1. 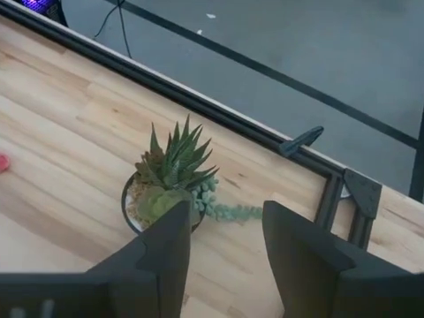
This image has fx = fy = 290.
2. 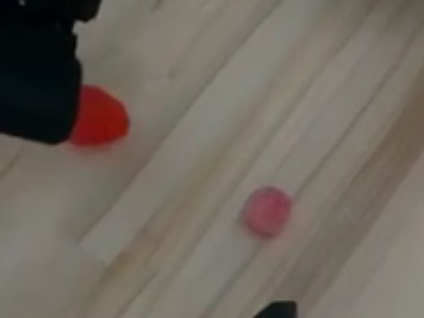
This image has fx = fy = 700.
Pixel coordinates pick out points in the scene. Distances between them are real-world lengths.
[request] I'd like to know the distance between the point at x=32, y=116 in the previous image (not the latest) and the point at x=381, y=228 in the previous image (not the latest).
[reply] 55.8 cm.
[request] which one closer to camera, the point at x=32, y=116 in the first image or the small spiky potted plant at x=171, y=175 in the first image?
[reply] The small spiky potted plant at x=171, y=175 in the first image.
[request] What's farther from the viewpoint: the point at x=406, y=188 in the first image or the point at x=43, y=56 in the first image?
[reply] The point at x=406, y=188 in the first image.
